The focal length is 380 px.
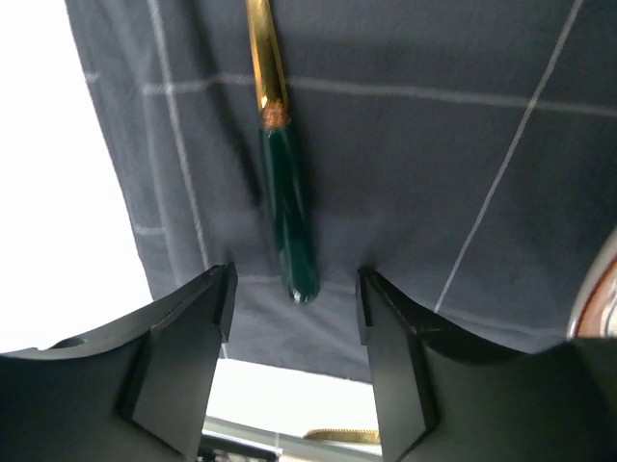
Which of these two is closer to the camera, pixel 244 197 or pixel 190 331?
pixel 190 331

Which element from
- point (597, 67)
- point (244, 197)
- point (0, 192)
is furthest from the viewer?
point (0, 192)

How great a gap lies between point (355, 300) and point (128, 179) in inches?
3.97

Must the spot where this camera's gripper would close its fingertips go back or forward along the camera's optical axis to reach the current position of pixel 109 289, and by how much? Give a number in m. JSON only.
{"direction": "forward", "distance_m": 0.056}

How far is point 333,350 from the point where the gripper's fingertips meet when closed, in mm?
59

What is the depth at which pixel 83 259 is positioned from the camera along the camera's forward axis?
0.620 ft

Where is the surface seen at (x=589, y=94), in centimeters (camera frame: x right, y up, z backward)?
(6.5, 3.2, -8.6)

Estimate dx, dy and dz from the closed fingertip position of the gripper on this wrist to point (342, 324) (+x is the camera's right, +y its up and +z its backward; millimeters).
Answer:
(22, -25, -24)

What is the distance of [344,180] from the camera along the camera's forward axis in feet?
0.384

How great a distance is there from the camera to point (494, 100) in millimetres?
92

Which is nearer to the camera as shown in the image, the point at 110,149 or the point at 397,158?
the point at 397,158

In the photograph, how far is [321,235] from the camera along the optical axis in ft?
0.447

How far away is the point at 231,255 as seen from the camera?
144 millimetres

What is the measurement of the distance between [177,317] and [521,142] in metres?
0.099

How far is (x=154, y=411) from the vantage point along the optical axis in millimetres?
82

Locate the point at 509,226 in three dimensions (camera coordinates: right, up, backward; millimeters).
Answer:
(62, 2, -117)

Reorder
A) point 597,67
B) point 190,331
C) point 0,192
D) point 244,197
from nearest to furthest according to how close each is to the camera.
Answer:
1. point 597,67
2. point 190,331
3. point 244,197
4. point 0,192

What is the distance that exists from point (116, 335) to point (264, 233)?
65mm

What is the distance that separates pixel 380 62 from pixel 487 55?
24mm

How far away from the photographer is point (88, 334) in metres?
0.084

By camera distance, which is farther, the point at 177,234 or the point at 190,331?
the point at 177,234

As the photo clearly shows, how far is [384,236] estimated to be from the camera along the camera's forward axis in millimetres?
131

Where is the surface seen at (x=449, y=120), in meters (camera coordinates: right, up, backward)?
(0.037, 0.029, -0.097)

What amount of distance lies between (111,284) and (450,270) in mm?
171

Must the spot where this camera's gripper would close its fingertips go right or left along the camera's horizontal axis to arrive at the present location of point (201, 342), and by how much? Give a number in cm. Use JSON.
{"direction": "left", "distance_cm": 2.7}

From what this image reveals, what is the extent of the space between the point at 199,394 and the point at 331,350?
0.283 feet

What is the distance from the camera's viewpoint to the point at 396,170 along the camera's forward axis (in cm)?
11.1
